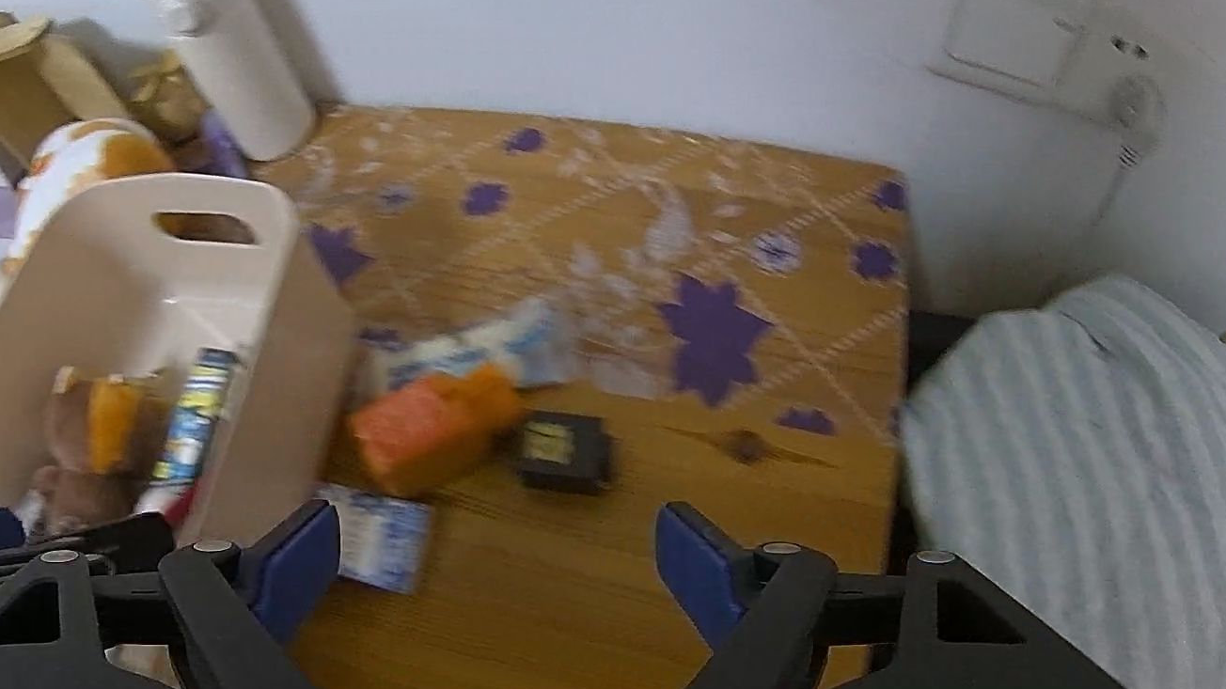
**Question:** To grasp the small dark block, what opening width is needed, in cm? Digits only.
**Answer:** 4.5

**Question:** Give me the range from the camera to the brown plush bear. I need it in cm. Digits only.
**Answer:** 35.7

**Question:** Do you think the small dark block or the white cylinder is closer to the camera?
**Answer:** small dark block

